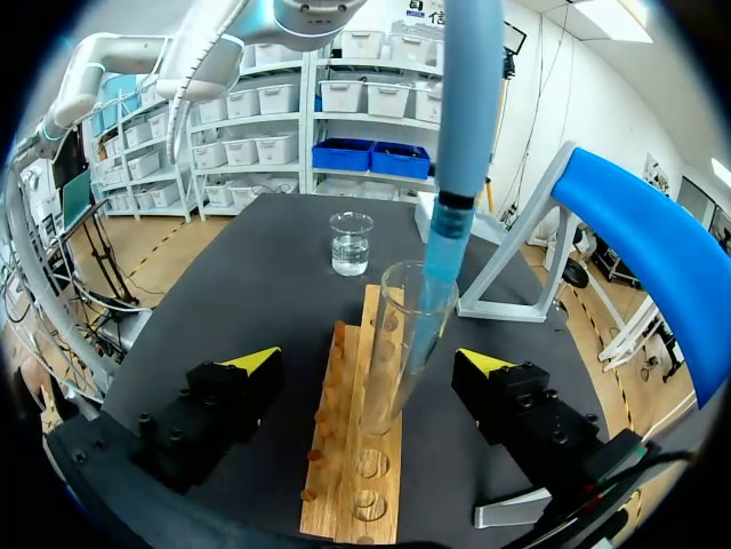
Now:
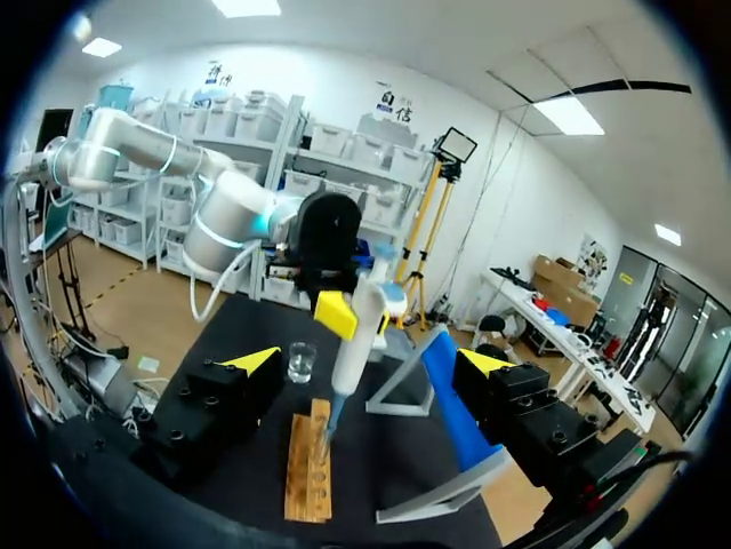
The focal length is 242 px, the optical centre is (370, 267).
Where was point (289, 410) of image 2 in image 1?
[332, 320]
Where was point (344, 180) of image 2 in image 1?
[387, 80]
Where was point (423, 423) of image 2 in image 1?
[539, 334]
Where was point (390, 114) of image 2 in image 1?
[422, 19]
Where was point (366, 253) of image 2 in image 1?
[425, 157]
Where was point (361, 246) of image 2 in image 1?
[418, 152]
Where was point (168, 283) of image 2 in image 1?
[214, 226]
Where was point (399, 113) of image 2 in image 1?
[432, 17]
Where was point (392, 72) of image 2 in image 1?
out of view
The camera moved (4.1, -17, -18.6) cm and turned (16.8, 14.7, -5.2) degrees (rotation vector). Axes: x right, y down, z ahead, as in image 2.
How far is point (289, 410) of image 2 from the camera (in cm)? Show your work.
In image 1: (332, 320)
Lens distortion: too large to triangulate
Depth by eye ≈ 44.4 cm
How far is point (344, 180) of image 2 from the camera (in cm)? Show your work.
In image 1: (387, 80)
Lens distortion: too large to triangulate
Depth by eye ≈ 216.6 cm
